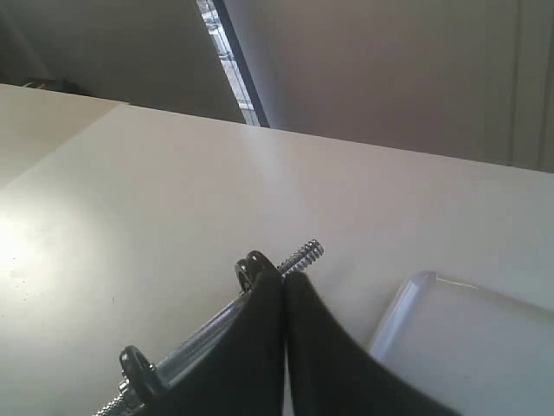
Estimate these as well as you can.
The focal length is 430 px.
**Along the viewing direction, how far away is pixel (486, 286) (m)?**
0.499

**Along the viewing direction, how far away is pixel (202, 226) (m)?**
0.725

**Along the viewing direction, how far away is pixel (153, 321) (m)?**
0.593

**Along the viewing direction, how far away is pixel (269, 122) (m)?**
1.611

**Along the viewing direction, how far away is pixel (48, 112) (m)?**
1.372

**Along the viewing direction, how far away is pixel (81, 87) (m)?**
2.243

